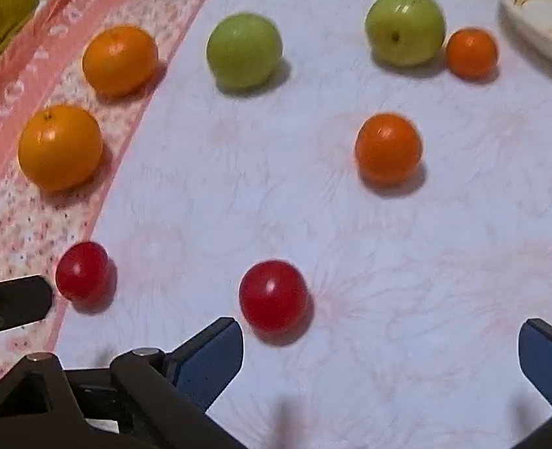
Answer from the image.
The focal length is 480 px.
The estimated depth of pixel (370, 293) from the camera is 23cm.
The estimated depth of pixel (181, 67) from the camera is 36cm.
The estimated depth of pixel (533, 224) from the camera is 23cm.
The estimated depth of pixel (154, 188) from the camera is 29cm.
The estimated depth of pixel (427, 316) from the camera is 21cm.
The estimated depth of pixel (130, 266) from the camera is 26cm.
